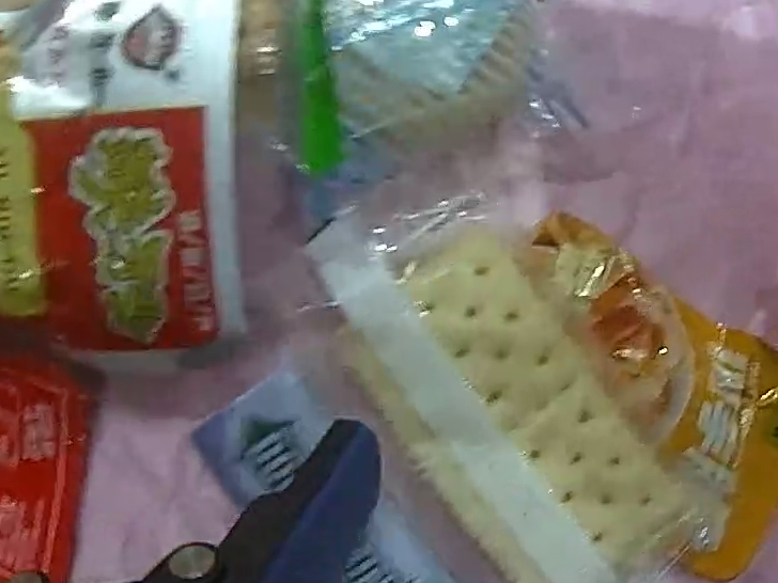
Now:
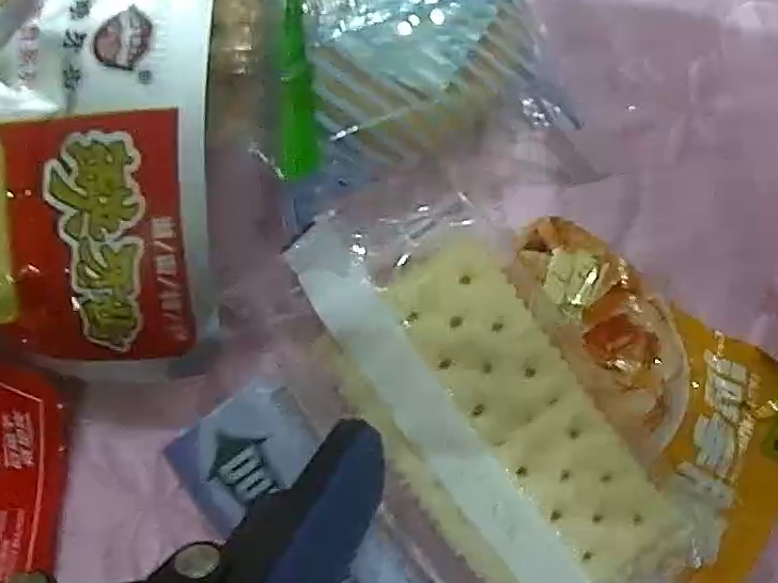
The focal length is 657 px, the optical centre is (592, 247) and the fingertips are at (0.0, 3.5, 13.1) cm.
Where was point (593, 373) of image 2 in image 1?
[603, 361]
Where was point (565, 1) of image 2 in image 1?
[571, 6]
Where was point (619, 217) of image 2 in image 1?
[625, 212]
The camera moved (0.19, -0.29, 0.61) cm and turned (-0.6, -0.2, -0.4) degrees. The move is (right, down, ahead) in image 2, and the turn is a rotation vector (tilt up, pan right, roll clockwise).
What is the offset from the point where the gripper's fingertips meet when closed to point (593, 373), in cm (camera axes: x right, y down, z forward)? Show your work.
Match in image 1: (603, 361)
Lens distortion: small
Corrected for the turn = (603, 361) rotated by (0.6, 0.2, 0.4) degrees = (605, 354)
Parallax in y = 354 − 373 = -19 px
Pixels from centre = 354 − 247 = 107 px
Depth = (focal length × move down − pixels from centre × move ahead) ÷ parallax = (657 × (-0.29) − 107 × 0.61) ÷ (-19) = (-190.53 − 65.27) ÷ (-19) = -255.8 ÷ (-19) = 13.5 cm
Right of the camera = (x − centre x) × depth ÷ focal length = (593 − 592) × 13.5 ÷ 657 = 0.0 cm
Down from the camera = (y − centre y) × depth ÷ focal length = (373 − 247) × 13.5 ÷ 657 = 2.6 cm
From the fingertips = (right, down, depth) − fingertips = (0.0, 2.6, 13.5) − (0.0, 3.5, 13.1) = (0.0, -0.9, 0.4) cm
Would the fingertips close on that exact spot? maybe
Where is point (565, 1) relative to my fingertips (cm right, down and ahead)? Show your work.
Match in image 1: (571, 6)
Lens distortion: small
Corrected for the turn = (571, 6) rotated by (0.6, 0.2, 0.4) degrees = (575, -2)
Parallax in x = 575 − 565 = 10 px
Pixels from centre = 575 − 592 = -17 px
Depth = (focal length × move right − pixels from centre × move ahead) ÷ parallax = (657 × 0.19 − (-17) × 0.61) ÷ 10 = (124.83 − (-10.37)) ÷ 10 = 135.2 ÷ 10 = 13.5 cm
Right of the camera ≈ -0.6 cm
Down from the camera ≈ -5.3 cm
From the fingertips = (right, down, depth) − fingertips = (-0.6, -5.3, 13.5) − (0.0, 3.5, 13.1) = (-0.6, -8.8, 0.4) cm
Would the fingertips close on that exact spot? no
